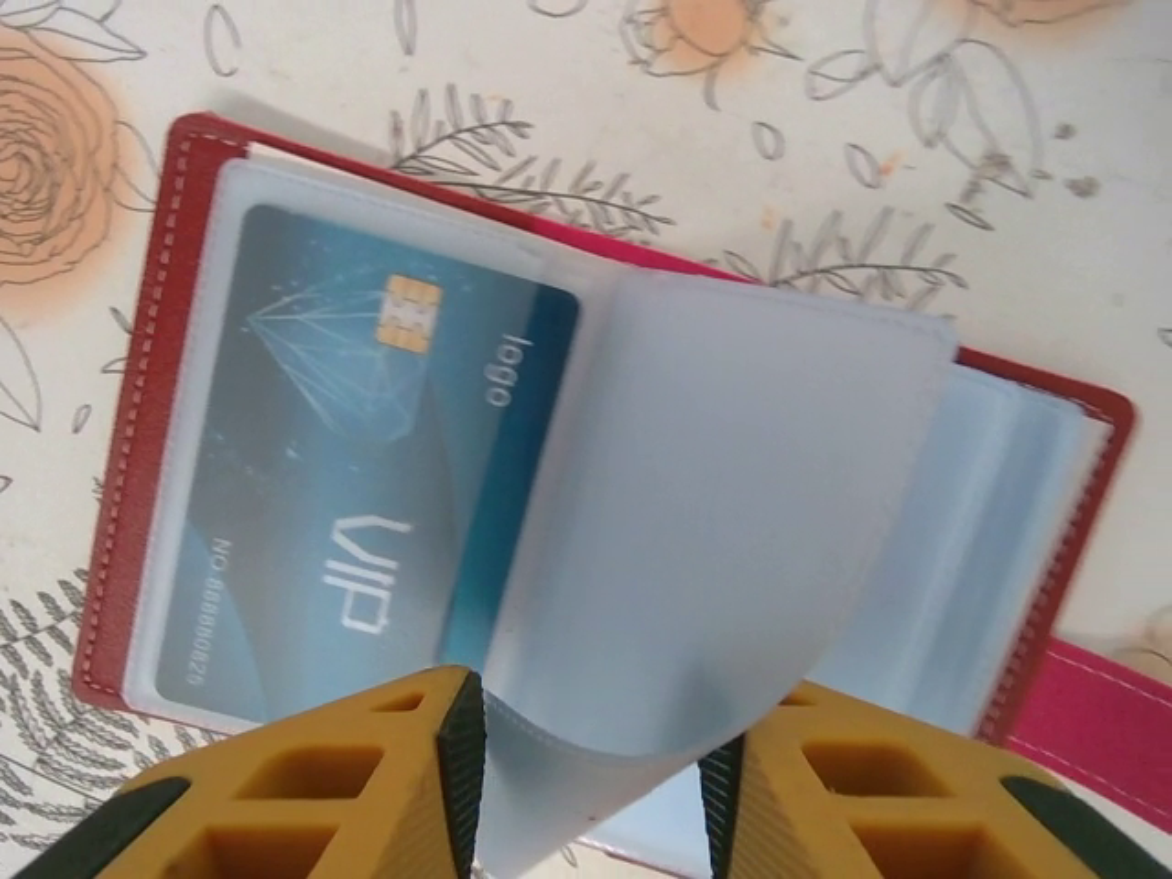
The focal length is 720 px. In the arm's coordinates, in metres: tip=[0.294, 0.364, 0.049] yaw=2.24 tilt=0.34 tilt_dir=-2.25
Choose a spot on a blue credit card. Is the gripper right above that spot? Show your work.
Blue credit card: pixel (389, 374)
Where the gripper would land: (606, 608)
Gap right in the picture ≈ -0.034 m
Gap up in the picture ≈ 0.041 m
Picture right, in the arm's axes = (cos(yaw), sin(yaw)) = (cos(2.24), sin(2.24)) = (-0.620, 0.784)
Picture up, in the arm's axes = (-sin(yaw), cos(yaw)) = (-0.784, -0.620)
Move = gap right × picture right + gap up × picture up = -0.034 × (-0.620, 0.784) + 0.041 × (-0.784, -0.620) = (-0.011, -0.052) m
New position = tip + move = (0.294, 0.364) + (-0.011, -0.052) = (0.283, 0.312) m
Distance to move = √((-0.011)² + (-0.052)²) = 0.053 m
Lined up (within 0.02 m)? 0.053 ≥ 0.02, so no
